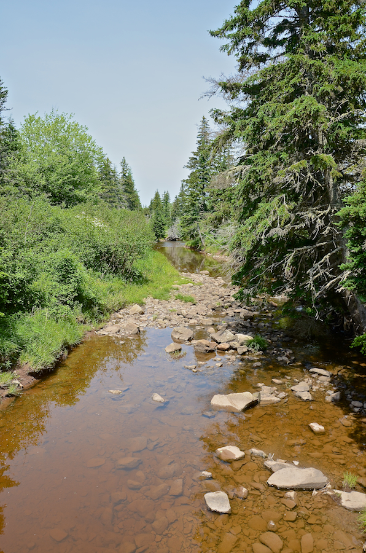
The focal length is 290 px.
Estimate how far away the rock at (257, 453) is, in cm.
548.4
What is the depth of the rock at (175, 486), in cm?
473.0
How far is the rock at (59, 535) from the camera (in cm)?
396.5
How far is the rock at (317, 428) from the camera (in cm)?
612.1
